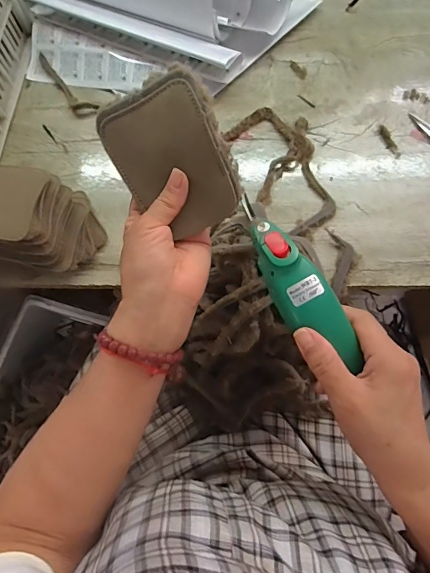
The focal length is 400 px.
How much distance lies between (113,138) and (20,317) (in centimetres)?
69.1

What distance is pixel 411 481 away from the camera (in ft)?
0.878

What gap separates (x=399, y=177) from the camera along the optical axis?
51.6cm

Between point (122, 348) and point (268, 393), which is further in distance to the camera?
point (268, 393)

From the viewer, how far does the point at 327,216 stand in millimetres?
498

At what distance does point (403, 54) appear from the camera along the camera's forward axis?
57.1 cm

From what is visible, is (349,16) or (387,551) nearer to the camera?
(387,551)

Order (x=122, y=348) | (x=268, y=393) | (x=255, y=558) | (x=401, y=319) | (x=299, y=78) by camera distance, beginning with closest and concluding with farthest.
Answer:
(x=255, y=558) → (x=122, y=348) → (x=268, y=393) → (x=299, y=78) → (x=401, y=319)

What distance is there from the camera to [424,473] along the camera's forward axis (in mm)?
270

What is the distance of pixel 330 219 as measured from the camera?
0.505 m

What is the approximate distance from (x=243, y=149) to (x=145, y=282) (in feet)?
1.044

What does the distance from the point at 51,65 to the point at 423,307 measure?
2.971 feet

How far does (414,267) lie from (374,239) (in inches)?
2.28

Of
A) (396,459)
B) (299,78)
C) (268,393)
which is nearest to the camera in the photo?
(396,459)

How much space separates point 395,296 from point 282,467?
28.94 inches

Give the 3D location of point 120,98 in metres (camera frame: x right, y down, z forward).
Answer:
(-0.077, -0.153, 0.322)

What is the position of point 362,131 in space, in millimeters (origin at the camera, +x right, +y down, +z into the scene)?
(208, -218, 542)

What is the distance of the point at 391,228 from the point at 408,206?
40mm

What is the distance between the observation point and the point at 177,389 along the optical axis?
1.689 ft

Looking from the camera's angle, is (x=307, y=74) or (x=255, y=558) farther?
(x=307, y=74)

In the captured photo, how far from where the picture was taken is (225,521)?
0.829 feet

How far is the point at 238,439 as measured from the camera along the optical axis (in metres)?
0.472

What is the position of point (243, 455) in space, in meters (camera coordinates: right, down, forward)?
(0.027, 0.159, 0.393)
